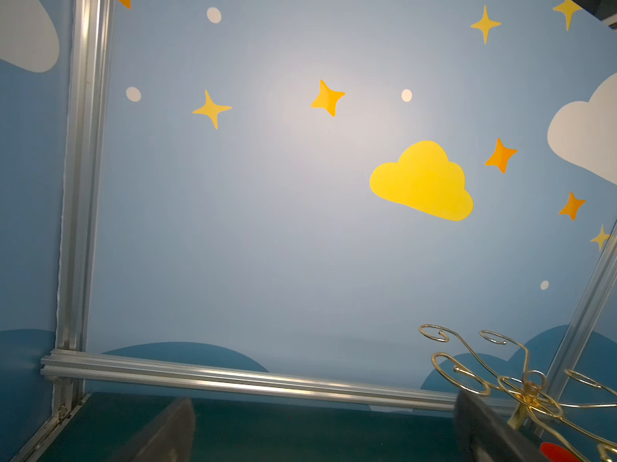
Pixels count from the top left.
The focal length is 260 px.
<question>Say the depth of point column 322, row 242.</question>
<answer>52.2 centimeters.</answer>
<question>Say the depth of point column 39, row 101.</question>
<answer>40.2 centimeters.</answer>
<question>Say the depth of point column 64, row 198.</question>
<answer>44.2 centimeters.</answer>
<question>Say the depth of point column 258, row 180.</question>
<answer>48.2 centimeters.</answer>
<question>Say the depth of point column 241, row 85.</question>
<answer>45.0 centimeters.</answer>
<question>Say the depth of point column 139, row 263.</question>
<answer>47.7 centimeters.</answer>
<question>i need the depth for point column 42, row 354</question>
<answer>44.1 centimeters.</answer>
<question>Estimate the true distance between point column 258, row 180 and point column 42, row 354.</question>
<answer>44.7 centimeters.</answer>
